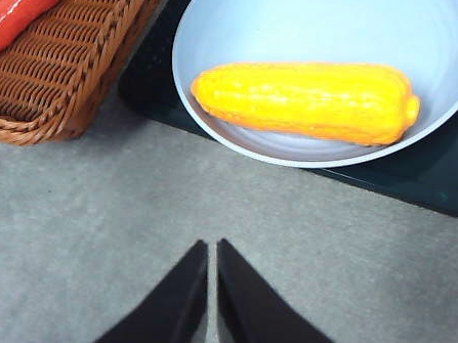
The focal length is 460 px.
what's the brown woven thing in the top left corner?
it looks like a wicker basket.
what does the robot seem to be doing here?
sorting or moving toy food
Roughly how long would you say the corn at (304, 102) is, in centimeters? Just the number.
13.0
What's the actual width across the corn at (304, 102), in centimeters? Just the number.
4.3
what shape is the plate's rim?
it's round and curved.
